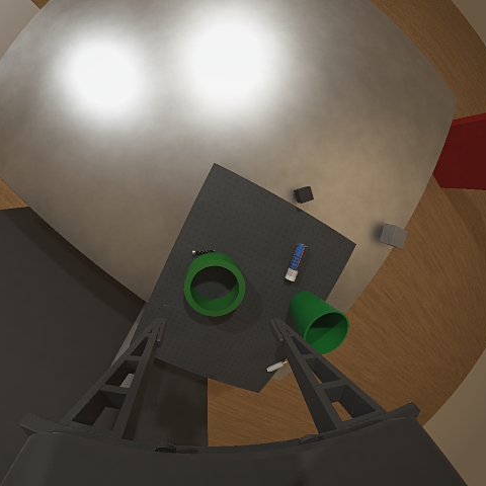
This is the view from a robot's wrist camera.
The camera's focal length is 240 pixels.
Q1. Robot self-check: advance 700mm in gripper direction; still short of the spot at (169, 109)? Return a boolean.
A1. False

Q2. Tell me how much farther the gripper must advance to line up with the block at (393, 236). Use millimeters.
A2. 242mm forward.

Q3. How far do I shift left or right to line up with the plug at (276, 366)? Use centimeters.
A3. Should be 14.0cm right.

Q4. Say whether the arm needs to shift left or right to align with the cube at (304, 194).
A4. The answer is right.

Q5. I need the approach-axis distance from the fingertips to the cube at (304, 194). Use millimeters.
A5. 259mm forward.

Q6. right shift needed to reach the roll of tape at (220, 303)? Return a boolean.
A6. True

